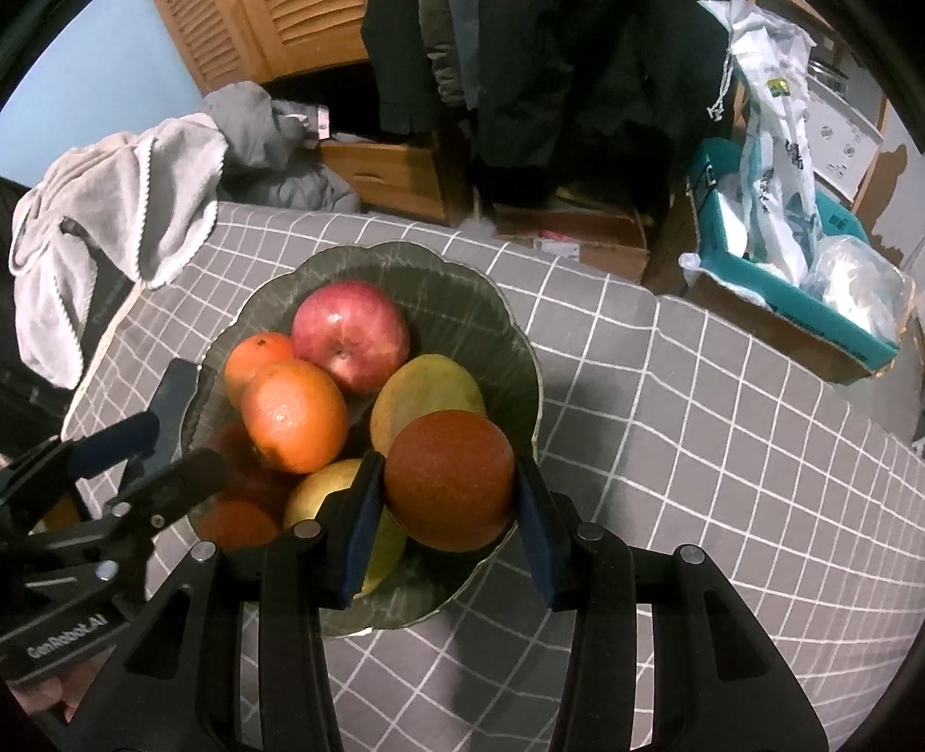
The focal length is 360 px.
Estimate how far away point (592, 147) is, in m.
0.42
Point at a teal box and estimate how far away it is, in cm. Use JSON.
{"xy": [717, 158], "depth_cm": 31.4}
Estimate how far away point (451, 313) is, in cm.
23.6
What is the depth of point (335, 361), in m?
0.19
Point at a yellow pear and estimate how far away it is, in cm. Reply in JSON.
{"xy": [425, 384], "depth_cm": 16.7}
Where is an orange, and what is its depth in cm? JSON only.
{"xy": [293, 408], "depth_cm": 15.6}
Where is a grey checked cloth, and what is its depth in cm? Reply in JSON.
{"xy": [682, 432], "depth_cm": 17.9}
